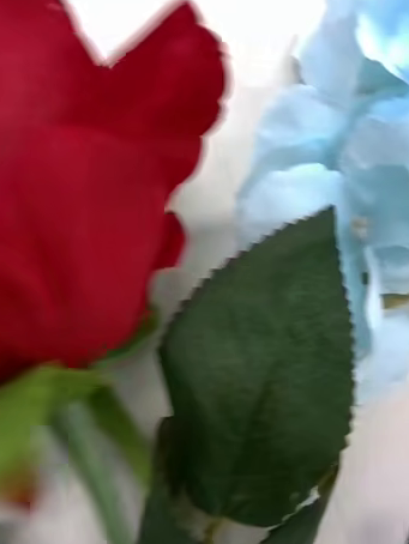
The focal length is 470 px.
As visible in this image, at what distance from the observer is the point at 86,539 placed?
0.112 m

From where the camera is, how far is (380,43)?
10.1 centimetres

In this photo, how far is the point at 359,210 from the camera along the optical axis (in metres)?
0.114

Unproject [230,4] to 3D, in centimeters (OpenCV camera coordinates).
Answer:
(0.8, -8.0, 14.6)

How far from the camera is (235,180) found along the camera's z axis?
139 mm

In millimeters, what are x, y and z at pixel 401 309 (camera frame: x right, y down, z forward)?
(64, 12, 153)

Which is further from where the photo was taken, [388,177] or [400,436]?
[400,436]

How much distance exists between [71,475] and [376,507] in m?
0.095

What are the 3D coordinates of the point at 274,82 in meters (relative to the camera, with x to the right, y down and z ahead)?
(0.021, -0.058, 0.148)

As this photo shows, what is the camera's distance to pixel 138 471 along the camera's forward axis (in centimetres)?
11.6

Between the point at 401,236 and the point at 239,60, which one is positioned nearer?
the point at 401,236

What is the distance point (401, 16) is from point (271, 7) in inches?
2.49

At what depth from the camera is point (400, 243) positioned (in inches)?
4.46

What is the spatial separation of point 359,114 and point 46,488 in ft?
0.380

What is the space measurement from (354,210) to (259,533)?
92 mm

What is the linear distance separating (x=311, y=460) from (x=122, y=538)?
53 millimetres

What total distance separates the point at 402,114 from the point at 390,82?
1.0 centimetres

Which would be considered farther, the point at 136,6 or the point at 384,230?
the point at 136,6

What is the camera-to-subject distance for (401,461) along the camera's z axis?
0.148m

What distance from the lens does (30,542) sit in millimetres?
108

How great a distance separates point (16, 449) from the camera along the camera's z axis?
0.078m
